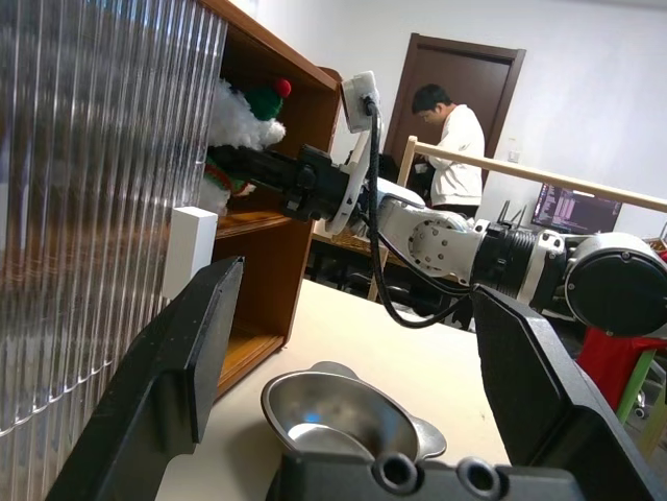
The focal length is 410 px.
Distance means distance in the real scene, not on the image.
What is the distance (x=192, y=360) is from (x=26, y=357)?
0.172 meters

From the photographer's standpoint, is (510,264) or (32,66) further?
(510,264)

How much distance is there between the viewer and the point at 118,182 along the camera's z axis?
0.678 feet

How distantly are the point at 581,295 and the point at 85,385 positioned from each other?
1.041 feet

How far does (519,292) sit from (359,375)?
256 millimetres

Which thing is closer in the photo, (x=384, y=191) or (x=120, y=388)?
(x=120, y=388)

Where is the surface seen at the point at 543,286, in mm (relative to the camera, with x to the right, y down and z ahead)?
(155, 25, 301)

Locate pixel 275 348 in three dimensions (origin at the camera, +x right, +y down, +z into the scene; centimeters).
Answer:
(-7.1, 11.7, 50.2)

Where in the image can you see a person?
(452, 146)

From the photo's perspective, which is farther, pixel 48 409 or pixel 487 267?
pixel 487 267

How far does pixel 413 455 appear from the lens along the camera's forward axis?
0.337 meters

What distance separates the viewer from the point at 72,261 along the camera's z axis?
0.641ft

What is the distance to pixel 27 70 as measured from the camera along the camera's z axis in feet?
0.501

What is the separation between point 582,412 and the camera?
6.9 centimetres

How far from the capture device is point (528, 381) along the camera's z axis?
0.080m

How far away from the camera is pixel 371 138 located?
1.015ft

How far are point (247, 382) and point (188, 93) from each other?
0.311 metres

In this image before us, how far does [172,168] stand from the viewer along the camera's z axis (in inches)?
9.48
